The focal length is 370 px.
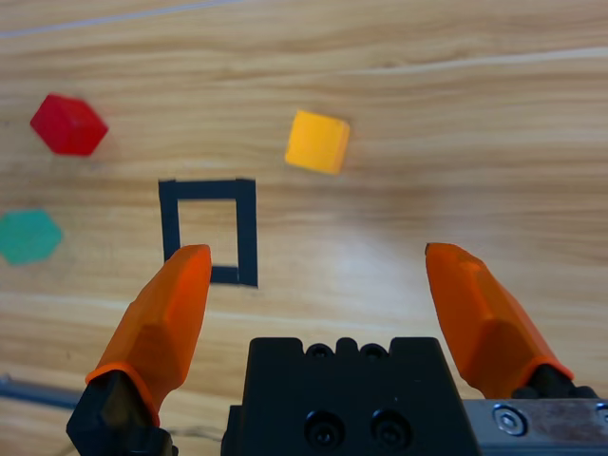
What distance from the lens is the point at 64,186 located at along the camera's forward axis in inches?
15.57

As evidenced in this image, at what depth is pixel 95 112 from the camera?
0.372m

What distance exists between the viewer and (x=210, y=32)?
329 millimetres

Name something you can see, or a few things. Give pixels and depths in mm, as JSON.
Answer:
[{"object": "green cube", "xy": [28, 236], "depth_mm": 370}, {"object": "red cube", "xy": [67, 124], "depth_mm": 334}, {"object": "yellow cube", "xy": [317, 142], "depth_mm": 279}, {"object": "black tape rectangle", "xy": [245, 228], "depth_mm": 348}]

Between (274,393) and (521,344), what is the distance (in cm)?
6.6

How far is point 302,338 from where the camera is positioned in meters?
0.349

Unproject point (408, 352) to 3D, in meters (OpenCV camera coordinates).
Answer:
(0.022, 0.025, 0.079)

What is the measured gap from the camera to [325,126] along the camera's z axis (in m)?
0.276

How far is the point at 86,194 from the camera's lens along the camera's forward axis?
1.277 ft

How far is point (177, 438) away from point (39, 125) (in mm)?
347

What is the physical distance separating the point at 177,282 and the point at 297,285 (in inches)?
9.23

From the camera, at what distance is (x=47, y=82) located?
0.382 metres

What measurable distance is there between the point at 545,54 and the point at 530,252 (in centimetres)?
14.6

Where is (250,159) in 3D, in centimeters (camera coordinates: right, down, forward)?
(-4.8, -6.9, 33.7)

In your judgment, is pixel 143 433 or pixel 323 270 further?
pixel 323 270

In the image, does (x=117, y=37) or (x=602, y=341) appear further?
(x=117, y=37)

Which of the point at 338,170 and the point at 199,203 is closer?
the point at 338,170

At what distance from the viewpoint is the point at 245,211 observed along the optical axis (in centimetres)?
34.5
